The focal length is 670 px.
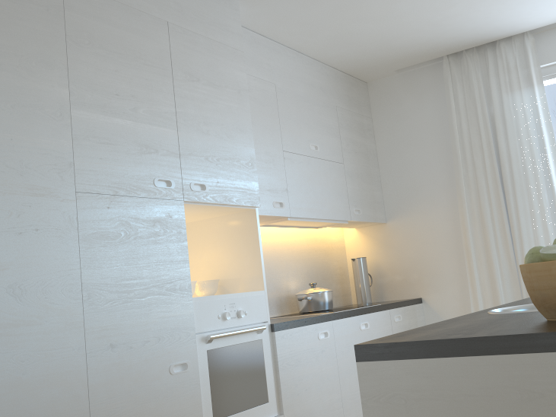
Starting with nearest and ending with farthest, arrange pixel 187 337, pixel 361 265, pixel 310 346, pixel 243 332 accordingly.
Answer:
pixel 187 337 → pixel 243 332 → pixel 310 346 → pixel 361 265

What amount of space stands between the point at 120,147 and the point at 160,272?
545mm

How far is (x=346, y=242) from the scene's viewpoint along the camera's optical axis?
18.0 feet

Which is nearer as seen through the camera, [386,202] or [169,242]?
[169,242]

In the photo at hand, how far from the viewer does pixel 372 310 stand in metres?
4.38

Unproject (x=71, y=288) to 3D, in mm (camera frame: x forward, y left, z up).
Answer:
(2434, 739, -284)

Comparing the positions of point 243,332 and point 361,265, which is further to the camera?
point 361,265

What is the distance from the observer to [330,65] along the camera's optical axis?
492cm

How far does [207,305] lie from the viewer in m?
3.06

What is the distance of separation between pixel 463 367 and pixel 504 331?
0.43ft

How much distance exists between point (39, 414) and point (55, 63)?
1.26 meters

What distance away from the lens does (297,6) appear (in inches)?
151

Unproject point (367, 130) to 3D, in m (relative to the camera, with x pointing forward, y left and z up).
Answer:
(5.29, -0.71, 0.62)

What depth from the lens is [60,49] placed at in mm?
2561

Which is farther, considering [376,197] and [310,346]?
[376,197]

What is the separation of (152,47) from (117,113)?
43 centimetres

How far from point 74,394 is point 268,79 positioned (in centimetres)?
240

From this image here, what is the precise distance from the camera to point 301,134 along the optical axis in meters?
4.40

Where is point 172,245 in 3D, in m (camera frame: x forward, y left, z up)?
(2.91, 0.45, -0.16)

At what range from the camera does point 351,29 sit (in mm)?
4258

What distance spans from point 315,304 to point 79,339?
2294 millimetres

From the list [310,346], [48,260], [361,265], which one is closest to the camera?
[48,260]

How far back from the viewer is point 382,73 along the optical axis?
5.23m
